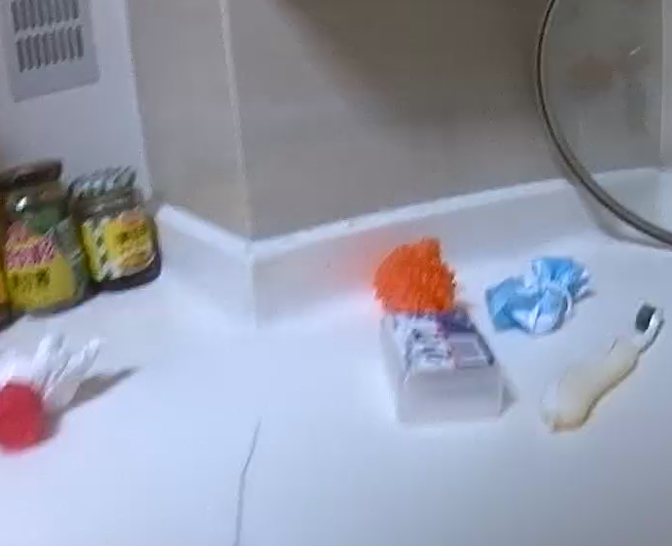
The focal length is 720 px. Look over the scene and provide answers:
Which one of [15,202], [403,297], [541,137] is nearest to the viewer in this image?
[403,297]

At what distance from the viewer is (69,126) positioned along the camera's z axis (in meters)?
0.63

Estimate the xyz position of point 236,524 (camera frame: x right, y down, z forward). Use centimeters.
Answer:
(-4.5, 11.0, 30.6)

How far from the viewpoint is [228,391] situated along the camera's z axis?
42.7 centimetres

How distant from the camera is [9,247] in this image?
22.24 inches

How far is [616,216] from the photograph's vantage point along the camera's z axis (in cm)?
62.8

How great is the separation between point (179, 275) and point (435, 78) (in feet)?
0.87

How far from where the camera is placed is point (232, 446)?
369 millimetres

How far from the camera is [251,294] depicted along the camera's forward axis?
49.5 centimetres

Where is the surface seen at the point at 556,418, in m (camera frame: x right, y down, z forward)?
(0.115, 0.072, 0.359)

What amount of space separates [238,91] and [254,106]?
16 millimetres

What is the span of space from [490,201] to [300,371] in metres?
0.24

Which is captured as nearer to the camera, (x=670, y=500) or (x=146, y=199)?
(x=670, y=500)

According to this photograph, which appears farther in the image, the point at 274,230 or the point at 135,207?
the point at 135,207

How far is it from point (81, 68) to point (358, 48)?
0.27 metres

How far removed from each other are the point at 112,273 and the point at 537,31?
0.42m

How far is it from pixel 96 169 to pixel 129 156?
3.4cm

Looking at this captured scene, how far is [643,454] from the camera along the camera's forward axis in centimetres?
33.1

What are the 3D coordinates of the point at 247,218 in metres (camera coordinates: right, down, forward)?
(-0.060, -0.038, 0.496)

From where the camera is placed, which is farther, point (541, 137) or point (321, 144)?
point (541, 137)

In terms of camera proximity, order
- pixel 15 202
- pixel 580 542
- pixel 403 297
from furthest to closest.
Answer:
pixel 15 202
pixel 403 297
pixel 580 542

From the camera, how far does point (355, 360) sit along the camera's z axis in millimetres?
448

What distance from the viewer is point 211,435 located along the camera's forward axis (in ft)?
1.25
